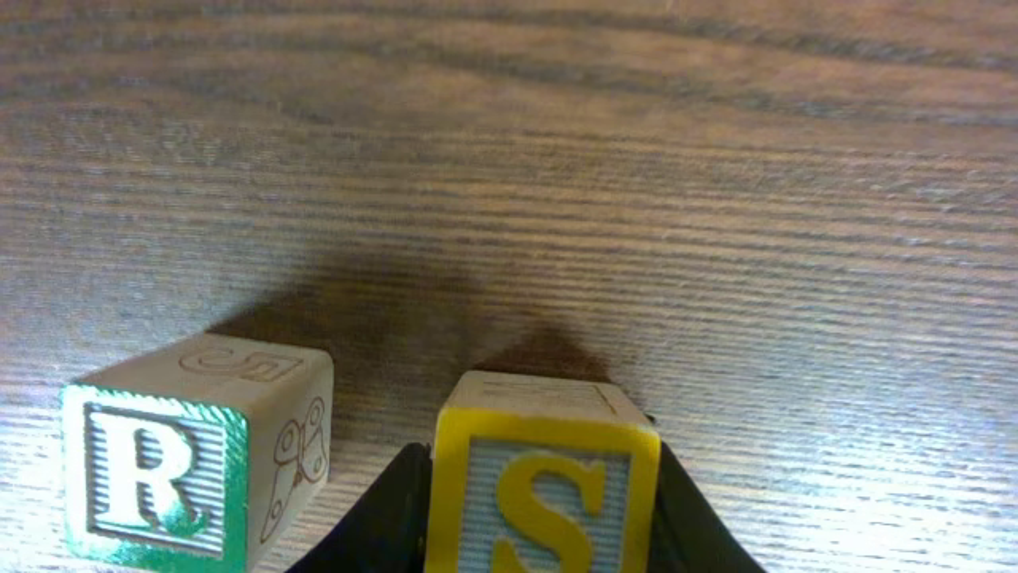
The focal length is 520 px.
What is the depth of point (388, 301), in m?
0.102
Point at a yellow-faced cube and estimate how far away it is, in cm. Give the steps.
Position in the image: (546, 440)
Endpoints: (434, 470), (655, 489)
Apparent span = √((655 - 434)² + (489 - 470)²) = 222 px
Real span ≈ 3.0 cm
Depth = focal length · real span / apparent span = 520 · 3.0 / 222 = 7.0 cm
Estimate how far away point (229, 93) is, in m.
0.098
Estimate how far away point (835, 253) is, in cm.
9.2
